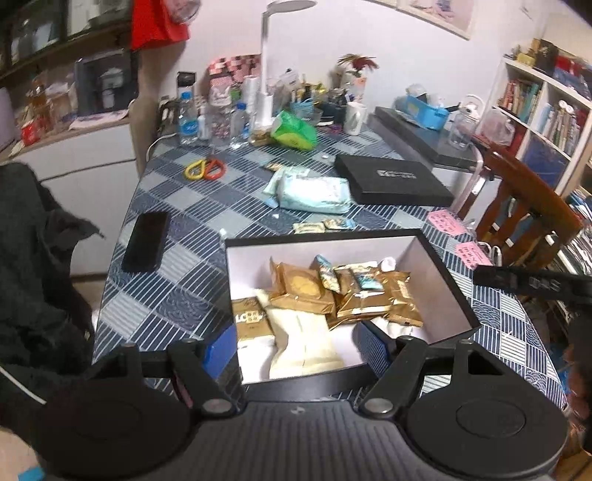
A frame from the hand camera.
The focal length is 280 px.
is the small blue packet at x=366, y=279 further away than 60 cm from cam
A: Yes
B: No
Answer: B
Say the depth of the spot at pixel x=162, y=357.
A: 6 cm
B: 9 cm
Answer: B
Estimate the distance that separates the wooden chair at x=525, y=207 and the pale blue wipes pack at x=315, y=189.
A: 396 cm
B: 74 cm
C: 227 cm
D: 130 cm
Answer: B
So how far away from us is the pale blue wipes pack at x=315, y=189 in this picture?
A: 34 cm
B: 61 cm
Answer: B
